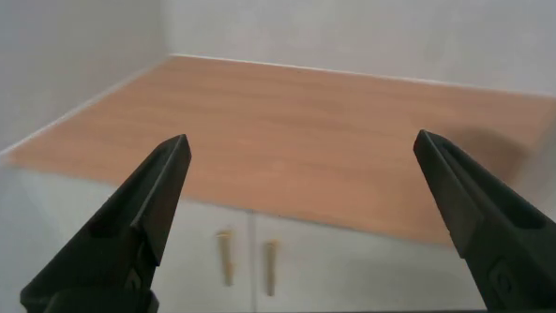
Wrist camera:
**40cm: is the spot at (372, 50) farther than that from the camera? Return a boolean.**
true

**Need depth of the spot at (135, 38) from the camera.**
Estimated at 82.0cm.

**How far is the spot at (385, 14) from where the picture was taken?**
I'd estimate 81.3cm.

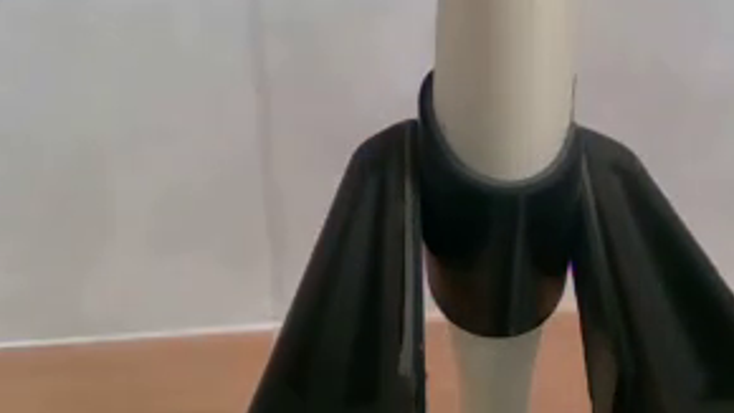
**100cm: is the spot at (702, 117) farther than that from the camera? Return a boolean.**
false

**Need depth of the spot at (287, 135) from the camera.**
Estimated at 69.5cm.

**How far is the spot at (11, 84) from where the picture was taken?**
I'd estimate 65.0cm.

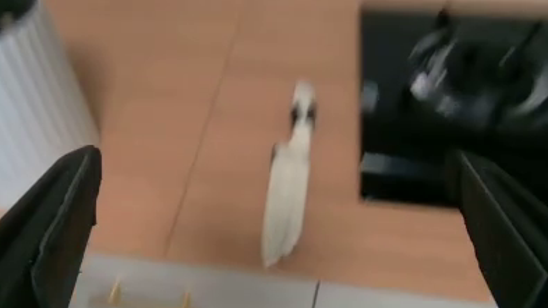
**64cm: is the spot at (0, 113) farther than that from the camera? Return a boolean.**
false

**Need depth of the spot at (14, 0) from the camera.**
Estimated at 43.9cm.

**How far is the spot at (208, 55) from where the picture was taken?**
I'd estimate 70.5cm.

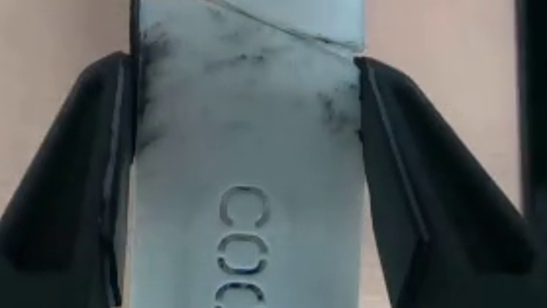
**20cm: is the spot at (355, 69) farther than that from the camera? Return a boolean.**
false

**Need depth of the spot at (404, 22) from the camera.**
Estimated at 29.3cm.

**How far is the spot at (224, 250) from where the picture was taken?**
I'd estimate 13.1cm.

